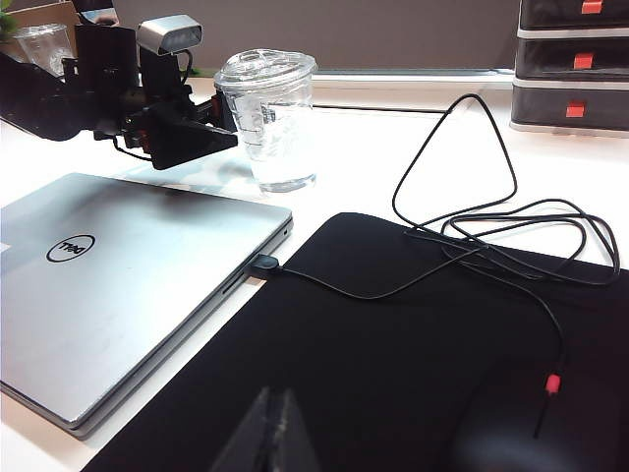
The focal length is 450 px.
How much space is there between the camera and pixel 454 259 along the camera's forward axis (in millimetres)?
297

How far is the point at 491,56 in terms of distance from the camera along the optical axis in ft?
2.113

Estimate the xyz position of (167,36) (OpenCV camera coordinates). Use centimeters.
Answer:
(-14.0, -18.1, 41.1)

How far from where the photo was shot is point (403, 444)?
218 mm

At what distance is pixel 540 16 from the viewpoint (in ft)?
1.462

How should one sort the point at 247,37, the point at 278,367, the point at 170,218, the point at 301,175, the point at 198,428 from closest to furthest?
the point at 198,428 < the point at 278,367 < the point at 170,218 < the point at 301,175 < the point at 247,37

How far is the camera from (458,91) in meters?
0.648

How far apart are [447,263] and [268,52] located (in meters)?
0.276

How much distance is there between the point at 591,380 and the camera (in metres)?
0.228

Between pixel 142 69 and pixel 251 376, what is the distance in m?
0.330

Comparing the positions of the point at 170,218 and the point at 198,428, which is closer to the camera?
the point at 198,428

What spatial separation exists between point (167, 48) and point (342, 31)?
1.308 ft

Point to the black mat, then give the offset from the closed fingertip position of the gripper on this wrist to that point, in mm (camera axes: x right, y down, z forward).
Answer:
[413, 344], offset (65, 29, 172)

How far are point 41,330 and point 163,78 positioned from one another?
0.886 feet

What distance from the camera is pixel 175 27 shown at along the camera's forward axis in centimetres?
42.0

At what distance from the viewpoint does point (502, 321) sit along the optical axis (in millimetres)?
274

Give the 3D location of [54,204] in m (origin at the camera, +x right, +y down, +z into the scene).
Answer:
(-0.279, -0.032, 0.472)

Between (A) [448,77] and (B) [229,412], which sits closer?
(B) [229,412]
